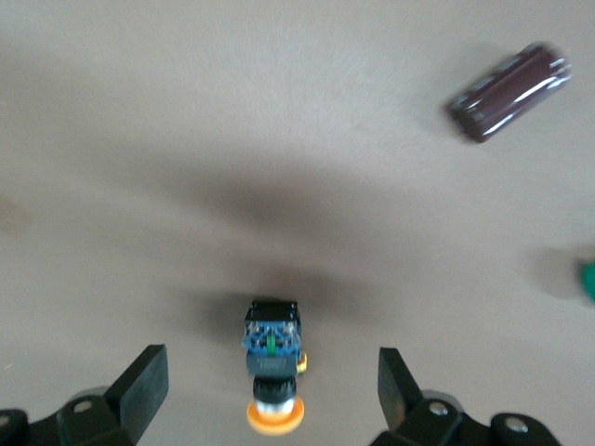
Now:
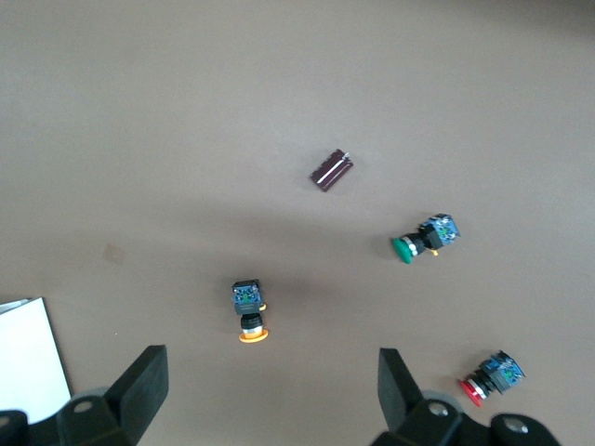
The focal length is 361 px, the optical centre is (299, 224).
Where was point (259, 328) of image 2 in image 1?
[290, 403]
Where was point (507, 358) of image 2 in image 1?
out of view
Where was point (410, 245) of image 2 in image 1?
out of view
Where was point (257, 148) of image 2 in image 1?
[339, 22]
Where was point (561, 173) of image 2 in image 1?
out of view
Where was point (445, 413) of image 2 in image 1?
on the gripper
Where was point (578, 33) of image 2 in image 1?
out of view
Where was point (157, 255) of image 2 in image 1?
[97, 230]
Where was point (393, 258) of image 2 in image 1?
[572, 297]
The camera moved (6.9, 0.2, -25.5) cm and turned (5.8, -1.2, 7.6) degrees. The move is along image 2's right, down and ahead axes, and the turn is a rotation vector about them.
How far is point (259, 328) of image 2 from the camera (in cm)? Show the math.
In image 1: (290, 403)
Lens distortion: small
Without the rotation = (290, 403) rotated by (-5.8, 1.2, -7.6) degrees = (325, 450)
Parallax in y = 450 - 328 = 122 px
Pixels from centre = 450 - 224 = 226 px
Depth = (focal length * move down - pixels from centre * move ahead) / parallax = (361 * 0.2 - 226 * (-25.5)) / 122 = (72.2 - (-5763)) / 122 = 5835.2 / 122 = 47.8 cm
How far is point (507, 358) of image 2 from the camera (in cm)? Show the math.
In image 1: out of view, so can't triangulate
Depth by eye ≈ 48.7 cm
